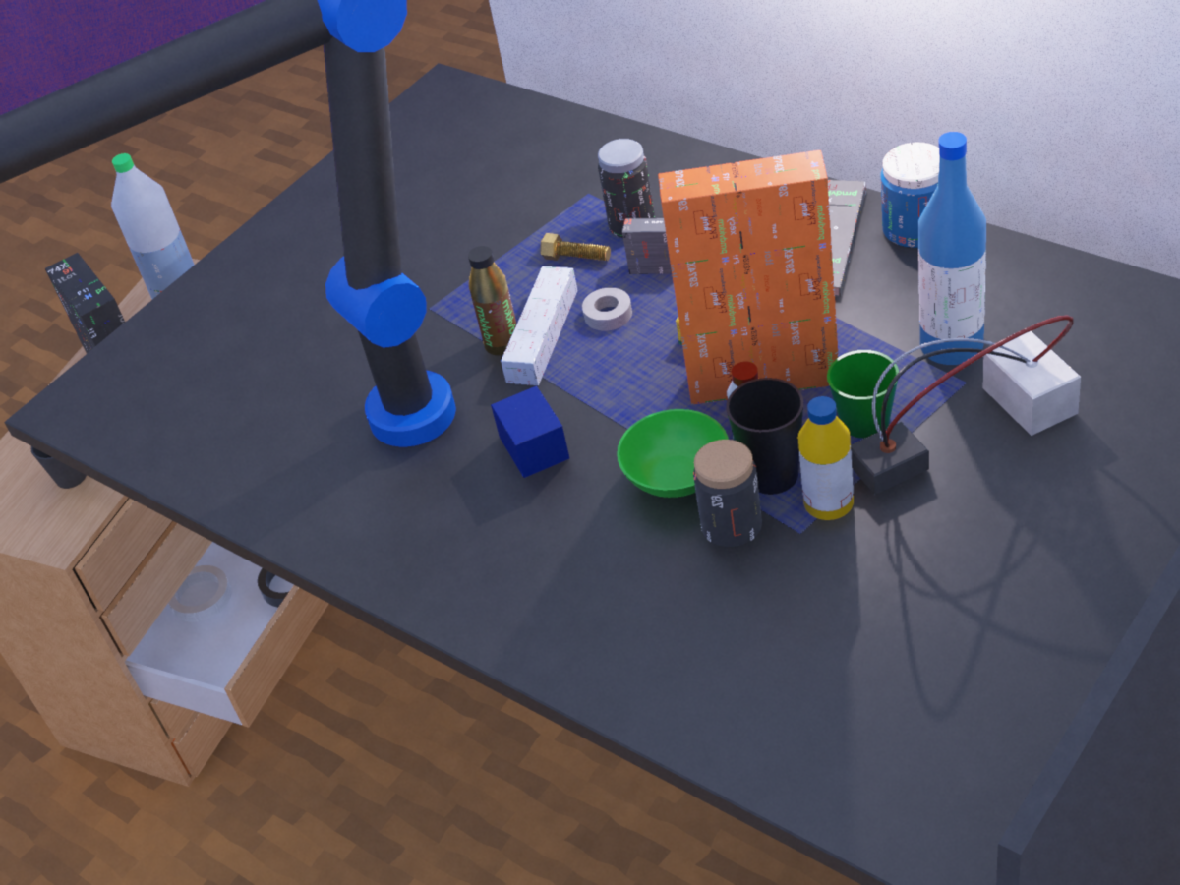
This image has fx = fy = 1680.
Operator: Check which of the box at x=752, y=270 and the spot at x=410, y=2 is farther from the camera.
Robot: spot at x=410, y=2
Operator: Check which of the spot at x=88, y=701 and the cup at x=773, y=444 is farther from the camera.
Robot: spot at x=88, y=701
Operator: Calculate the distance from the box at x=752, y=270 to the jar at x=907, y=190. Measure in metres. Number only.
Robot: 0.33
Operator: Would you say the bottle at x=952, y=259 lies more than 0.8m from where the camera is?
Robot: yep
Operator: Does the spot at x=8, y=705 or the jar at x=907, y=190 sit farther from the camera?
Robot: spot at x=8, y=705
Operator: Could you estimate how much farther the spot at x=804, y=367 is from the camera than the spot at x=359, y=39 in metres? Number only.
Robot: 0.29
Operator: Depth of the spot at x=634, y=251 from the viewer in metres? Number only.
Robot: 2.19
